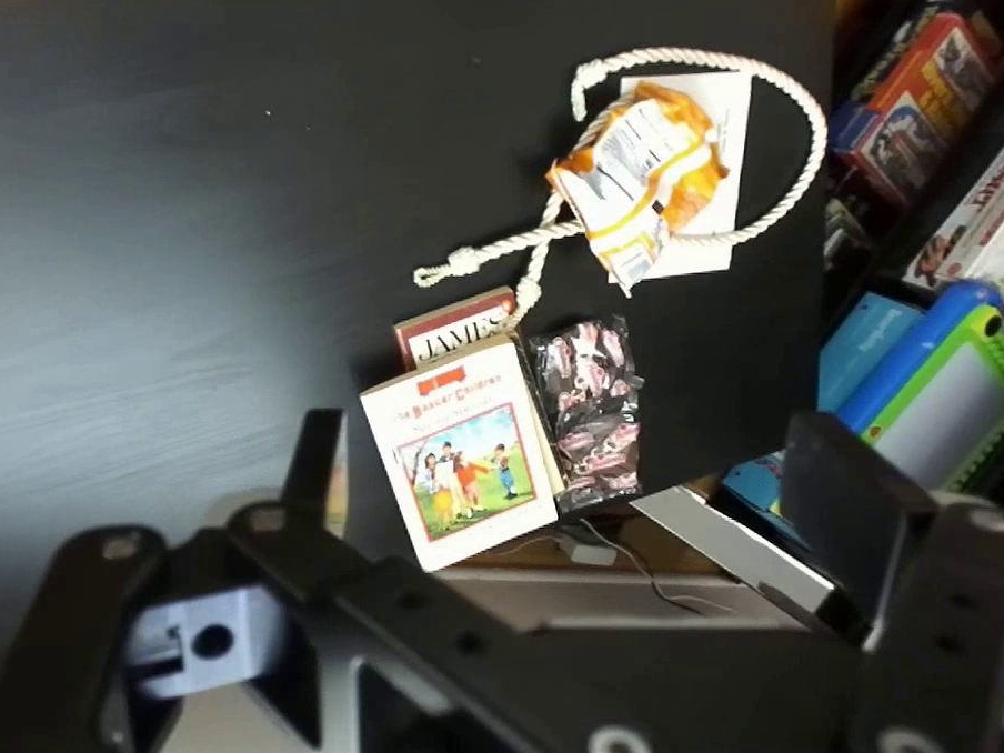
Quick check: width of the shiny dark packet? roughly 9.4 centimeters
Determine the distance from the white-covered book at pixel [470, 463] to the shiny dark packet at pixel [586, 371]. roughly 13.7 centimeters
